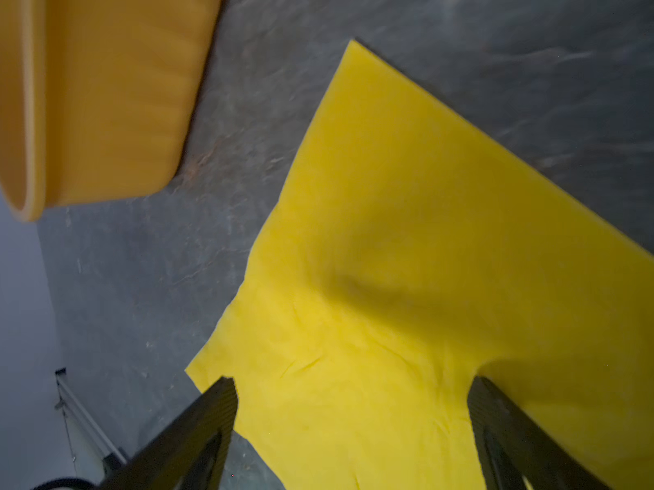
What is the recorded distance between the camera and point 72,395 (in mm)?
485

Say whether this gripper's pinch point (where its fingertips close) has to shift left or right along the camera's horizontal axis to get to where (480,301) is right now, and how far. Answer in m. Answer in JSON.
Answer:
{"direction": "right", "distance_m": 0.042}

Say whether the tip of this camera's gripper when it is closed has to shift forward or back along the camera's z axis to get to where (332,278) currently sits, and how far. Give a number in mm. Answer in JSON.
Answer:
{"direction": "forward", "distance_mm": 25}

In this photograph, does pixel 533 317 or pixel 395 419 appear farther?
pixel 395 419

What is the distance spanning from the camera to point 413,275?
0.323ft

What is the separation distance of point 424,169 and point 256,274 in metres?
0.101

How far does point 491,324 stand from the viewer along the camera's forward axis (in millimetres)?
85

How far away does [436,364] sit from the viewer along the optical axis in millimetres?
99

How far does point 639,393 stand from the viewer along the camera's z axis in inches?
2.61

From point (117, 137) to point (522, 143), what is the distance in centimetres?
16.5

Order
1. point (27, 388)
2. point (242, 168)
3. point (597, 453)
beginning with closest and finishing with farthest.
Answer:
point (597, 453), point (242, 168), point (27, 388)

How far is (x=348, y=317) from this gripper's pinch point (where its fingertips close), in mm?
29

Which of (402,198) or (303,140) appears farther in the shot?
(303,140)

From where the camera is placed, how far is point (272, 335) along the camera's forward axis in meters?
0.152

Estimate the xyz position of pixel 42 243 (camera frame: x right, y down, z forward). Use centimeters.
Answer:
(-40.2, -0.3, 43.3)

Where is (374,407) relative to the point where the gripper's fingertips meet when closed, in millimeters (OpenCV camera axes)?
(13, 19, 25)

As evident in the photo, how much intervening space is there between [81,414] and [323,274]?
0.559 m

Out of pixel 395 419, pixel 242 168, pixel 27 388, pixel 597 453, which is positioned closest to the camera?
pixel 597 453

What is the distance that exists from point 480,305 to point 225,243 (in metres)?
0.137

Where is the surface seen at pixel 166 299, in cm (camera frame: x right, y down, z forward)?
(-12.2, 3.8, 22.6)

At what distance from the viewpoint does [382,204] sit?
0.101m

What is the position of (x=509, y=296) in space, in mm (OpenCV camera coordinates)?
(56, 15, 81)

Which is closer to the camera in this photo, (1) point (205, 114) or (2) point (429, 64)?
(2) point (429, 64)

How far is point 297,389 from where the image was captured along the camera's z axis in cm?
14.8

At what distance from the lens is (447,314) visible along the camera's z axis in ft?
0.305

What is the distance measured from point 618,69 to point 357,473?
0.555 ft

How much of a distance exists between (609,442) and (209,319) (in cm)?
19.8
